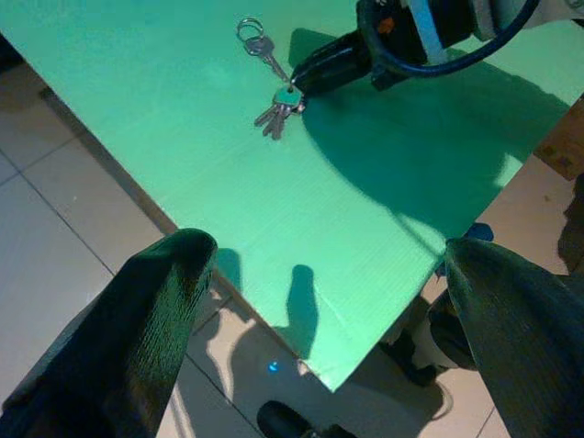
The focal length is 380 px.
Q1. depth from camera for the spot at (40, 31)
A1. ~28.7 centimeters

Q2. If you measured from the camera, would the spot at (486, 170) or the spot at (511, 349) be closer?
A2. The spot at (511, 349)

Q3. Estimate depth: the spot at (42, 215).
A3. ~73.8 centimeters

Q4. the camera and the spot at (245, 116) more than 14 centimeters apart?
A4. Yep

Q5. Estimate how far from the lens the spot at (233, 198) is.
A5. ~26.0 centimeters

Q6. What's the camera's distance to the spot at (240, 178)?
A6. ~26.7 centimeters

